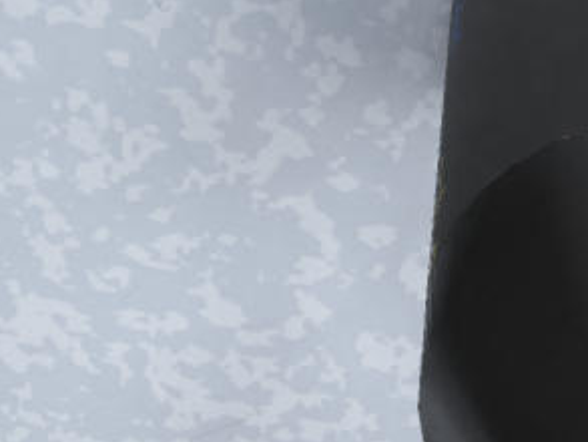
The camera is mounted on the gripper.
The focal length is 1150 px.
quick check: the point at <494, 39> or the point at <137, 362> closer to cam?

That's the point at <494, 39>.

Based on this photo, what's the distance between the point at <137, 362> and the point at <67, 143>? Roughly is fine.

66 millimeters

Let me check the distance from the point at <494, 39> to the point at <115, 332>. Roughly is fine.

roughly 161 millimeters

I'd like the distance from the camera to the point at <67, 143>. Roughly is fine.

Around 270 millimeters.

